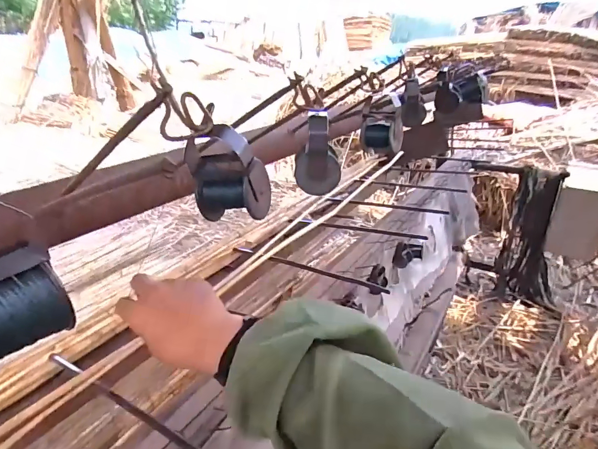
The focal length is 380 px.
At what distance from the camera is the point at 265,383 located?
275mm

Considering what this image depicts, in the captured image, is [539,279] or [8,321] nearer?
[8,321]

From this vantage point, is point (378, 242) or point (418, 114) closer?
point (418, 114)

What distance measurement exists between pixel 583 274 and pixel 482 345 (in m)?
0.89

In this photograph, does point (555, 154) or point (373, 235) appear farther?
point (555, 154)

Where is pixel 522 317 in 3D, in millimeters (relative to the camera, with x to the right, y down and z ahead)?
(999, 414, 1714)

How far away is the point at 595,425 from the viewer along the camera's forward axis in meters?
1.19

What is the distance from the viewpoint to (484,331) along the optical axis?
166.6 centimetres

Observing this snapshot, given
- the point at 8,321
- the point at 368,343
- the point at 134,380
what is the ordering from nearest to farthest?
the point at 8,321 → the point at 368,343 → the point at 134,380

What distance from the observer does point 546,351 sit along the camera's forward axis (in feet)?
5.08

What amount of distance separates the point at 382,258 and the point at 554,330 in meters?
1.08

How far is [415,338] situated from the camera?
1322 millimetres

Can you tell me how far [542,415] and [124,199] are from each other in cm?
146.1

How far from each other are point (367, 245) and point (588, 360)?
1126mm

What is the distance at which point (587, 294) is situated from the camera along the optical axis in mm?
1891

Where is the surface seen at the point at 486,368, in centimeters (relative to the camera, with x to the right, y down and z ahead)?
(73.6, 56.4, 150.2)

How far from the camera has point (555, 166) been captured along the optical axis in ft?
7.59

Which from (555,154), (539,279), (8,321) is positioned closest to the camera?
(8,321)

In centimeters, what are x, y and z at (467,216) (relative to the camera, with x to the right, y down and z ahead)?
(73.9, -3.3, 168.3)

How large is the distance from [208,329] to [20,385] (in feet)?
0.93

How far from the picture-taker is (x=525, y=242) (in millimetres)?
1786

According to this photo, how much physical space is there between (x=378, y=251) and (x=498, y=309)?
108.9cm

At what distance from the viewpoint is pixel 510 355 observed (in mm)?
1568
